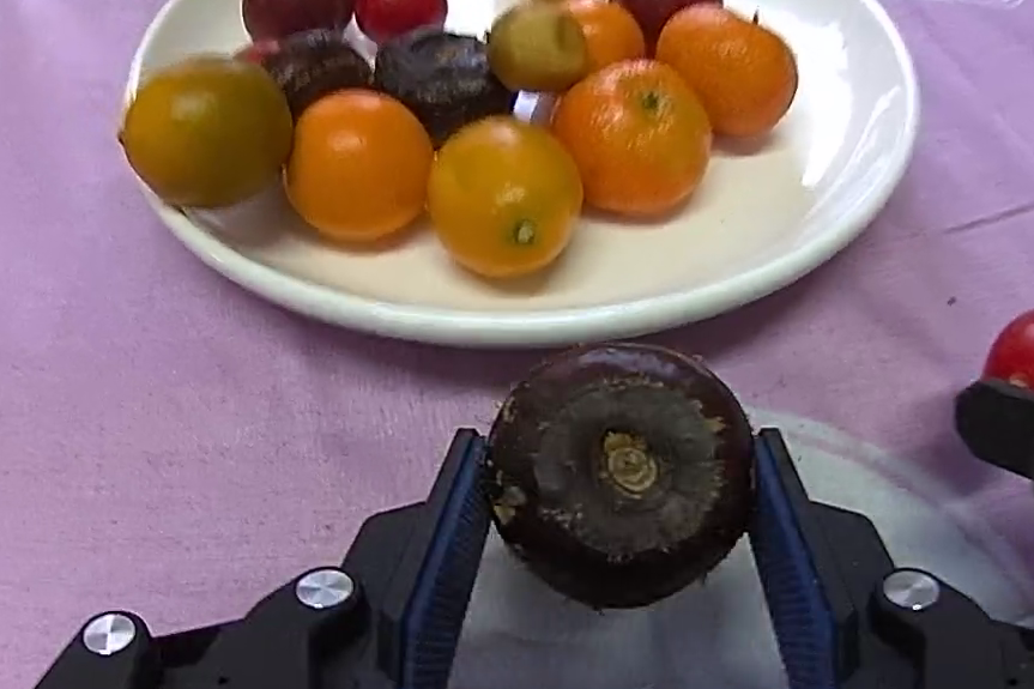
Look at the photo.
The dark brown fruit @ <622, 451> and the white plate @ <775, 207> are 11.9 cm apart.
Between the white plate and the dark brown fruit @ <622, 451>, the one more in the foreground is the dark brown fruit.
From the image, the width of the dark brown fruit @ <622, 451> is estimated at 4.0 cm.
